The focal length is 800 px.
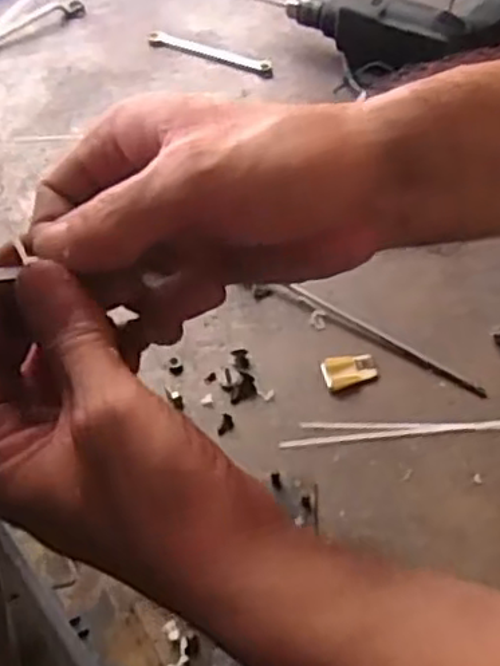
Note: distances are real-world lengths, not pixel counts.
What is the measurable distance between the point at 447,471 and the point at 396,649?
1.189 feet

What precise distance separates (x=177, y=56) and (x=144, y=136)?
29.22 inches

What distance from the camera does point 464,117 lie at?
0.903 ft

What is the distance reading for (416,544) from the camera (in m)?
0.540

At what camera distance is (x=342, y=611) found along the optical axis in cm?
24.4

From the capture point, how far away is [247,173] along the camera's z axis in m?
0.251

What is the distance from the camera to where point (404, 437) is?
607 mm

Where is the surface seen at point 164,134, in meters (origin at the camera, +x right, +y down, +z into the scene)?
(-0.027, -0.064, 0.268)

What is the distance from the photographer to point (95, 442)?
246 millimetres

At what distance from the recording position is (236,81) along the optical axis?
3.059ft

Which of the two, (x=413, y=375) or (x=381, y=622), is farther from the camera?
(x=413, y=375)

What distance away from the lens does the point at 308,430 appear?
617 mm

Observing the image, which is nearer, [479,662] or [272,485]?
[479,662]

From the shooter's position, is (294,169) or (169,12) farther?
(169,12)

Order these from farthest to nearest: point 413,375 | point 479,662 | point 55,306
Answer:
point 413,375
point 55,306
point 479,662

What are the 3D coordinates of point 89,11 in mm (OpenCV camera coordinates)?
(-194, -395, 1043)

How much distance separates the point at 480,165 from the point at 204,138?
0.325 feet

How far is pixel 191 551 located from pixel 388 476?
36.4cm

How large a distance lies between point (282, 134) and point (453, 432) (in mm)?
407

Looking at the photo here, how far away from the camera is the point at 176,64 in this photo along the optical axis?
966 mm

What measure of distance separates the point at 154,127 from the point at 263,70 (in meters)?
0.711

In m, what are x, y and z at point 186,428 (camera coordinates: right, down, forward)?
(-0.019, 0.030, 0.251)

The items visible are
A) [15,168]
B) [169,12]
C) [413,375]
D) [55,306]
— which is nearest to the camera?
[55,306]
